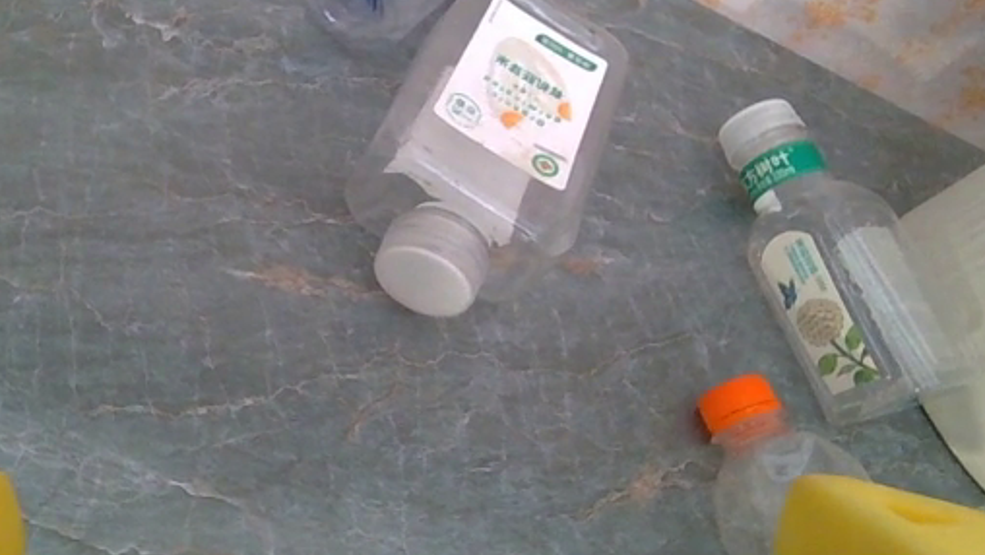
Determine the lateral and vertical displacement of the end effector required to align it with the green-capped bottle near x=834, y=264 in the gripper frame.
0.201 meters to the right, then 0.095 meters down

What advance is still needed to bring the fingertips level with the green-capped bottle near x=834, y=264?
0.240 meters

